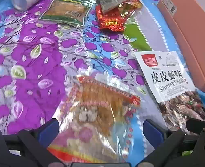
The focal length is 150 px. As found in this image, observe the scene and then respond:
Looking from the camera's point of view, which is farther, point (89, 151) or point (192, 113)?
point (192, 113)

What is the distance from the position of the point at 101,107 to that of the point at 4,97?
13.8 centimetres

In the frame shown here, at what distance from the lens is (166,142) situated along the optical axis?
8.0 centimetres

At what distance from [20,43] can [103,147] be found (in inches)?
8.35

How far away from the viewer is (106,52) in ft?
0.88

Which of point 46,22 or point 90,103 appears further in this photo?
point 46,22

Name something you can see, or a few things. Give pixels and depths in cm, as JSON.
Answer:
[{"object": "bedspread", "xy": [24, 42], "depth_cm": 23.1}]

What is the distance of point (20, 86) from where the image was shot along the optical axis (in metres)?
0.20

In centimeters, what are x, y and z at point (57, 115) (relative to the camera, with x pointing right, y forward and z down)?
(-5.8, 19.0, 4.1)

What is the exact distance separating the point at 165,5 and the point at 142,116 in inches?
13.71

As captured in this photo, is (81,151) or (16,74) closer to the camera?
(81,151)

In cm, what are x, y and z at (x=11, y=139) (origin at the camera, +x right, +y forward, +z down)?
(-5.7, 7.8, 3.5)

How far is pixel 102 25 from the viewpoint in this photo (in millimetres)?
302

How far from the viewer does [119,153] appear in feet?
0.60

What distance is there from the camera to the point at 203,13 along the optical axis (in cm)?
24.3

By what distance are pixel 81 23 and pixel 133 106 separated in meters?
0.19

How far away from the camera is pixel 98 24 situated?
32.4 cm

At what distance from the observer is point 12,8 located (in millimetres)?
278
